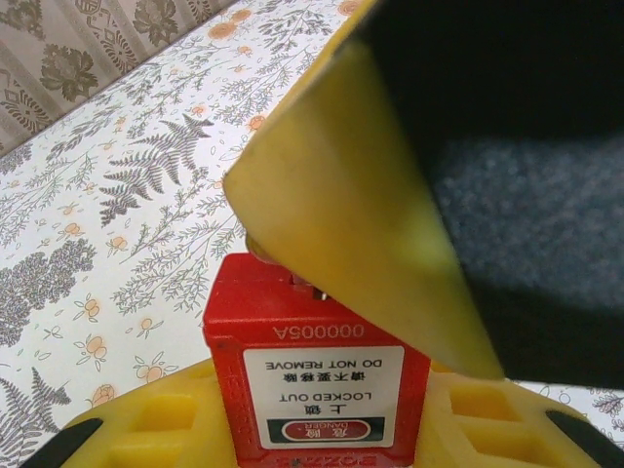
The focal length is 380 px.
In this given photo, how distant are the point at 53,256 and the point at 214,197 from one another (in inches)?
6.24

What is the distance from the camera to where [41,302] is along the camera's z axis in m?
0.32

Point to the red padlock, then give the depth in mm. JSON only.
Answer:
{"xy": [317, 370], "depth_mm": 65}

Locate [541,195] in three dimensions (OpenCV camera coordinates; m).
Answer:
(0.016, -0.003, 0.026)

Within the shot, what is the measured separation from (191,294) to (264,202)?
28.2 centimetres

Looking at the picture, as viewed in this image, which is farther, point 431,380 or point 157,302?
point 157,302

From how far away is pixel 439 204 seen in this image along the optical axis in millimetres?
29

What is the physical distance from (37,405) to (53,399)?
12mm

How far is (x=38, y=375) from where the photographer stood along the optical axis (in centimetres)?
28.7

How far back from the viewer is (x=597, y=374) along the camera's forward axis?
0.03m

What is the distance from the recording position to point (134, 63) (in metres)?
0.54

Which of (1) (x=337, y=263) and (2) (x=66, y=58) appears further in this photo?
(2) (x=66, y=58)

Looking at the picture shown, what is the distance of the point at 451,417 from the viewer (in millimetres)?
62

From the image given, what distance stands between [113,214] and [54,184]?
0.10m

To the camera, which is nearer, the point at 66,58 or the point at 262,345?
the point at 262,345

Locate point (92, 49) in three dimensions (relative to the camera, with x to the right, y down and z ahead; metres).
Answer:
(-0.292, -0.242, 0.491)

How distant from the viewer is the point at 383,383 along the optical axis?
0.216ft

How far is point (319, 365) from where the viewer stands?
6.4 cm
